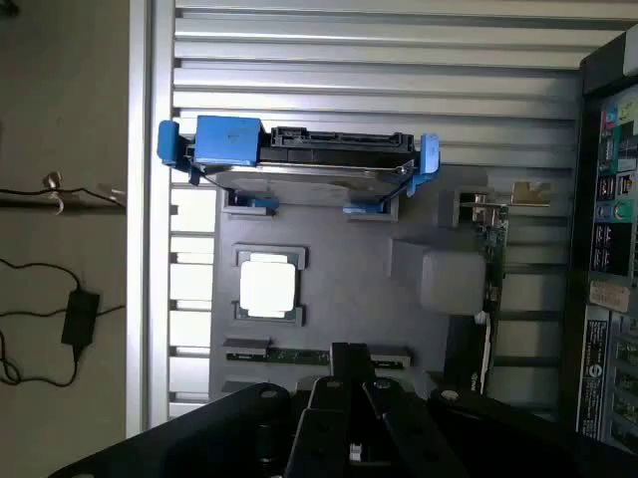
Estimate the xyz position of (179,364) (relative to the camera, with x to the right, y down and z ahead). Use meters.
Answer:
(-0.118, 0.103, 0.332)

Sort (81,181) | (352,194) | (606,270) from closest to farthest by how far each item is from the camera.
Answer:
1. (352,194)
2. (606,270)
3. (81,181)

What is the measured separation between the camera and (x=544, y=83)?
1.039ft

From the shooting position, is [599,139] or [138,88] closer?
[599,139]

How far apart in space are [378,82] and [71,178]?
49.29 inches

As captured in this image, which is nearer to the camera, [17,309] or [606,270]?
[606,270]

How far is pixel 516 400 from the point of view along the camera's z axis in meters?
0.328

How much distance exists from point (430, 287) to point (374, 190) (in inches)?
2.51

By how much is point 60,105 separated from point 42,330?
0.732 metres

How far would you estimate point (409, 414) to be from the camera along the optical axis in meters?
0.091

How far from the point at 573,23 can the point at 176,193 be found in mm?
353

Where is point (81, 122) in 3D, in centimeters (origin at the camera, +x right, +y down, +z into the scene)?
(-75.6, -38.6, 124.0)

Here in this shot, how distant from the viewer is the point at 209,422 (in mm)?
89

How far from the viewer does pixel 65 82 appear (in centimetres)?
123.8

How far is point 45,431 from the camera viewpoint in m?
1.290

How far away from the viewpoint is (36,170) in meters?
1.252

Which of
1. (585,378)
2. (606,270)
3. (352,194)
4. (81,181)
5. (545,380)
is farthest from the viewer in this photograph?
(81,181)

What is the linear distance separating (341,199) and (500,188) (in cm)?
15.1

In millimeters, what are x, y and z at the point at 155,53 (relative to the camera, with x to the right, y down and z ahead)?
(-137, -160, 326)

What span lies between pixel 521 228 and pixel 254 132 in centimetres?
25.4

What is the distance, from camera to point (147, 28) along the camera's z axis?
0.323 meters

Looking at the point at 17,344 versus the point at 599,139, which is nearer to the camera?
the point at 599,139

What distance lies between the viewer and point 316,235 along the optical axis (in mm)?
315
